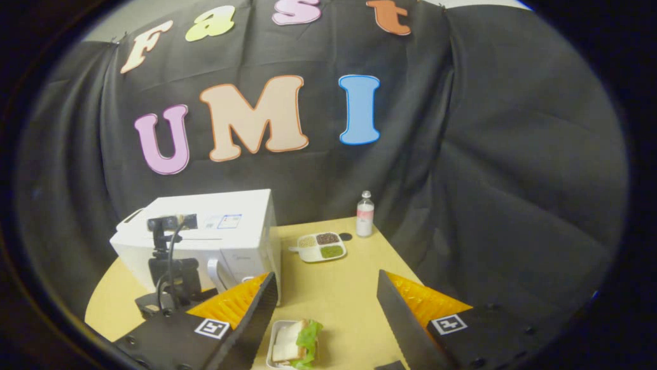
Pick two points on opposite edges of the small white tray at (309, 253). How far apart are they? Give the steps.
True size ≈ 17.4 cm
Opposite edges: (292, 251), (342, 243)
Apparent size = √((342 - 292)² + (251 - 243)²) = 51 px
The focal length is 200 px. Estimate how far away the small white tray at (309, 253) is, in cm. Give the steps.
Depth = focal length · true size / apparent size = 200 · 17.4 / 51 = 68.2 cm
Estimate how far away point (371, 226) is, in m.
0.724
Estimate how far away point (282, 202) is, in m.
0.793
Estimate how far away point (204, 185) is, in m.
0.702
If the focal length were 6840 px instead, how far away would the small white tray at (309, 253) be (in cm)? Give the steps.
Depth = focal length · true size / apparent size = 6840 · 17.4 / 51 = 2333.6 cm
